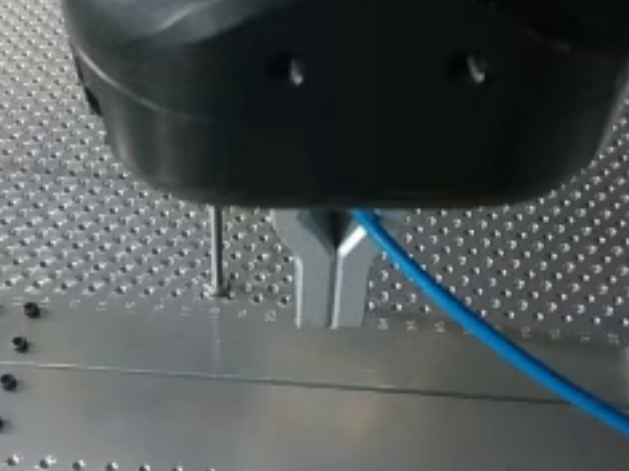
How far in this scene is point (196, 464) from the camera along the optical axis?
492 mm

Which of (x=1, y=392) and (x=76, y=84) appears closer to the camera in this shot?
(x=1, y=392)

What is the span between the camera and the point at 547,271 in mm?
623

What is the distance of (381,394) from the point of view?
0.536 meters

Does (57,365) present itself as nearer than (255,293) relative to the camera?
Yes

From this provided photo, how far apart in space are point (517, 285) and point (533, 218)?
2.95 inches

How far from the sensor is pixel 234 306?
58.0cm

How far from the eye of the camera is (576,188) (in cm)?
69.1

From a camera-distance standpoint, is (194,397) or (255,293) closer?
(194,397)

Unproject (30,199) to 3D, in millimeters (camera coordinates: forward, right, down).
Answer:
(639, -226, -29)

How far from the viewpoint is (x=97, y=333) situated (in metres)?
0.554

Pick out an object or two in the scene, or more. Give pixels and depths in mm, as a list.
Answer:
- thin post [218,252]: 563 mm

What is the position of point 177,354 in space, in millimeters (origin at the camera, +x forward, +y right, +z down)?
(547, -93, 81)

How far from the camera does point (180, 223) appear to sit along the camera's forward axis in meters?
0.632

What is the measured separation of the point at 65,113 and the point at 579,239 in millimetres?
445

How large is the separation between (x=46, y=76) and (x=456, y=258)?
1.352 feet

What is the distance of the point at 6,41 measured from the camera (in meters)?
0.782

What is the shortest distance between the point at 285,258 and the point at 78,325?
160mm
